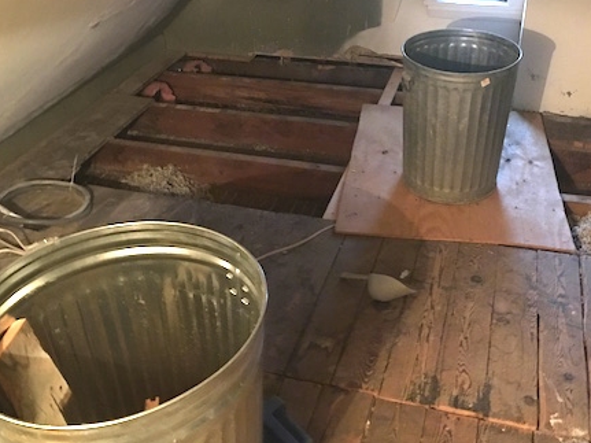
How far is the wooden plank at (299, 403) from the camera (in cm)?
161.4
